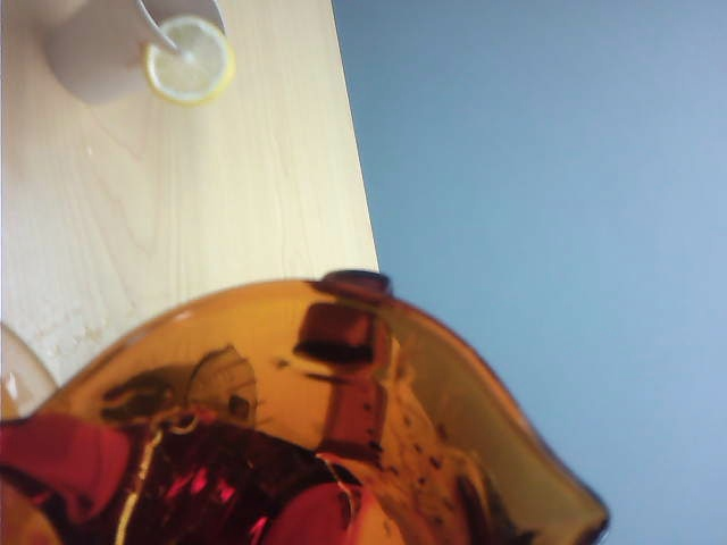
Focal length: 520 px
[INFO] distance camera to the point at column 173, row 245 (cm): 38.1
[INFO] the point at column 11, row 200-the point at column 471, row 167 closer to camera: point at column 11, row 200
[INFO] measured distance the point at column 300, row 182 to the point at column 11, row 200 (cm): 31.3
[INFO] distance camera to the point at column 241, row 47 (cm): 52.9
[INFO] depth at the point at column 300, row 182 (cm): 56.9
